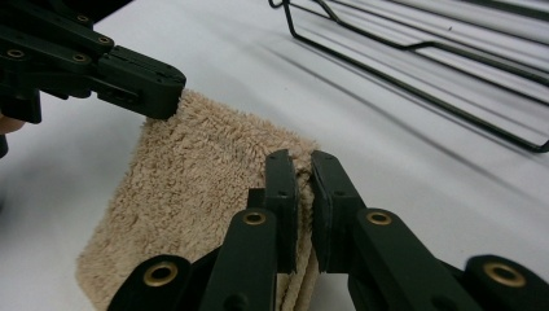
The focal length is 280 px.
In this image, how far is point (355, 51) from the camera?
0.227 m

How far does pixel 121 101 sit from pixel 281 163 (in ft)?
0.325

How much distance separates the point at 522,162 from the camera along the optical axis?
148 millimetres

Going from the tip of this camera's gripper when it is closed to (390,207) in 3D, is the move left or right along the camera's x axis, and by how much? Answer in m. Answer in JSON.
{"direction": "right", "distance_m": 0.054}

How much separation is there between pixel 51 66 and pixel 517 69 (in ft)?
0.861

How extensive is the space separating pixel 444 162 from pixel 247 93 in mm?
149

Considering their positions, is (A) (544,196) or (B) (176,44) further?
(B) (176,44)

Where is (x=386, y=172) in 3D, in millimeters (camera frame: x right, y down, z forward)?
(66, 10, 164)

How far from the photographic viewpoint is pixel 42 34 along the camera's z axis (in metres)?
0.139

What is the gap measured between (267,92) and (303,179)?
0.141m

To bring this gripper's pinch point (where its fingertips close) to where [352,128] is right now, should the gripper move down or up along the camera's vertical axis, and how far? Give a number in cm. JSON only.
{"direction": "up", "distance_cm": 2.4}

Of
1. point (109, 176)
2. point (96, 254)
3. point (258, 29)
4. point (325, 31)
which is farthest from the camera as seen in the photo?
point (258, 29)

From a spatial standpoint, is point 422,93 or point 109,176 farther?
point 109,176

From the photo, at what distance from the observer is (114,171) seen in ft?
0.726

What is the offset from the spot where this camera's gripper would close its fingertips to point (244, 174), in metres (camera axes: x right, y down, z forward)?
(-0.023, 0.002, 0.017)

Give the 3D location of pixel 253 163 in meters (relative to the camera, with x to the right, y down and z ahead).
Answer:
(-0.009, 0.004, 0.128)

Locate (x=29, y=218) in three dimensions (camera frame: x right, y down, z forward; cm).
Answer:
(-19.0, 4.9, 21.6)

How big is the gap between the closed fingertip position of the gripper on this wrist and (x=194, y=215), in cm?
5.7

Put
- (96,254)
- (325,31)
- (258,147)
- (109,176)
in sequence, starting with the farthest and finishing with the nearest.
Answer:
(325,31) → (109,176) → (96,254) → (258,147)

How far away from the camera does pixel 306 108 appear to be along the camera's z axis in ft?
0.678

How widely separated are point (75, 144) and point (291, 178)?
25.0cm

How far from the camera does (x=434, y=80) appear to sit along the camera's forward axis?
7.51 inches

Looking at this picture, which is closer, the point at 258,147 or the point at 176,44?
the point at 258,147

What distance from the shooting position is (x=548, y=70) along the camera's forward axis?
0.173 meters

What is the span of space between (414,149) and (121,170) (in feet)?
0.693

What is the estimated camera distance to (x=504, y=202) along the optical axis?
0.459ft

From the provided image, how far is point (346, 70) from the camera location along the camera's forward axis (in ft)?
0.714
